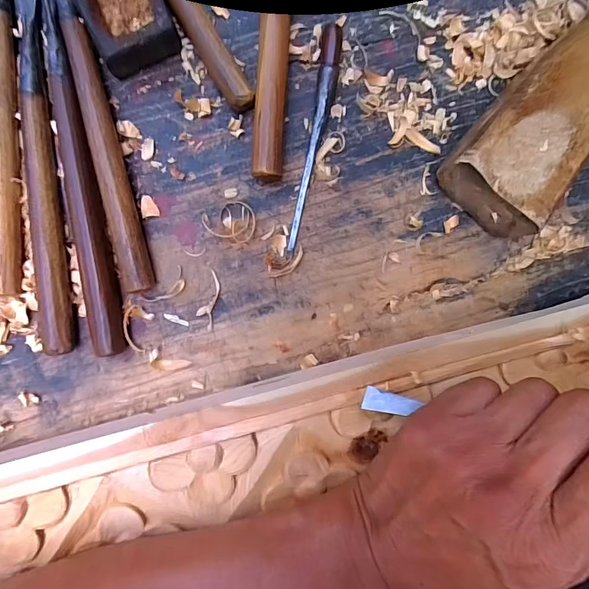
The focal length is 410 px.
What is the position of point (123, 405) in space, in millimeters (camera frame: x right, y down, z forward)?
(-109, 71, 264)

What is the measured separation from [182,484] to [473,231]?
246 millimetres

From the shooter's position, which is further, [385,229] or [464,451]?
[385,229]

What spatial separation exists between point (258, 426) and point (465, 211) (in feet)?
0.639

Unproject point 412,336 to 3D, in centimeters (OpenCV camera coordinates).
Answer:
(8.0, 2.8, 28.1)

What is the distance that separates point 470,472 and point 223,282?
0.567 feet

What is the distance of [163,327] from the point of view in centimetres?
26.4

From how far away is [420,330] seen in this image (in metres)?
0.281

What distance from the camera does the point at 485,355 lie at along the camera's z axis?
255mm

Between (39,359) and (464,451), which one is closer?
(464,451)

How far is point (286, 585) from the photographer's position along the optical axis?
204mm

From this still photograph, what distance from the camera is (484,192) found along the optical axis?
0.245m

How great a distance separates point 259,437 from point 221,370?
5.0 centimetres

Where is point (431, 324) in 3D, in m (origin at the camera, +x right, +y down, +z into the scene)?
(0.094, 0.020, 0.282)

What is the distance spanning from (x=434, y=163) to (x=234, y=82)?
0.137 m

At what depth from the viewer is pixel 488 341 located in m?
0.256

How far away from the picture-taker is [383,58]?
272 millimetres

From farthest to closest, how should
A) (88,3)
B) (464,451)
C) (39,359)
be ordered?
(39,359), (88,3), (464,451)

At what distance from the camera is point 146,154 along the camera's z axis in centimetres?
25.7

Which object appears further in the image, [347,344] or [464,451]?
[347,344]

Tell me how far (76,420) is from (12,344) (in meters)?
0.061

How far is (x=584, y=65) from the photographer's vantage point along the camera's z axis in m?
0.239

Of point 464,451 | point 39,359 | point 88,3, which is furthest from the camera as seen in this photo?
point 39,359
